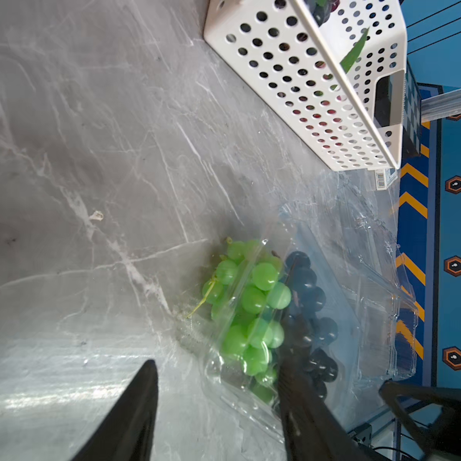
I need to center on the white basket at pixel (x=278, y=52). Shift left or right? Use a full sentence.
To grasp the white basket, the jaws have to slide right.
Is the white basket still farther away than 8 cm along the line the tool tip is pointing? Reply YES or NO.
YES
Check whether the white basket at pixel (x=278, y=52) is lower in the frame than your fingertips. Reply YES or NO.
NO.
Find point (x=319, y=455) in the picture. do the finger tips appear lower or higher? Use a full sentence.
In the picture, the finger tips appear higher than point (x=319, y=455).
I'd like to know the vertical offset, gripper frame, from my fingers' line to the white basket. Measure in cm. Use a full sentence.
In the gripper's frame, the white basket sits relative to its pointing line, up or down, at 11.2 cm up.
